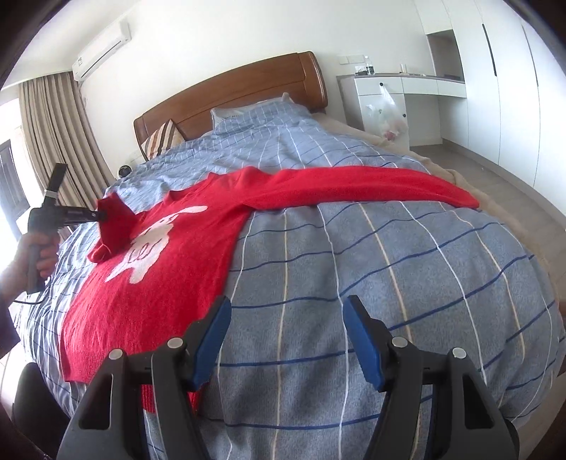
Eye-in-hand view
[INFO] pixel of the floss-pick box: No floss-pick box in view
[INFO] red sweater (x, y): x=184, y=247
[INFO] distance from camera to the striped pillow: 5.1ft
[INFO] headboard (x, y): x=247, y=81
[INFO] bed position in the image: x=389, y=283
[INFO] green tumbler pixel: Green tumbler not visible
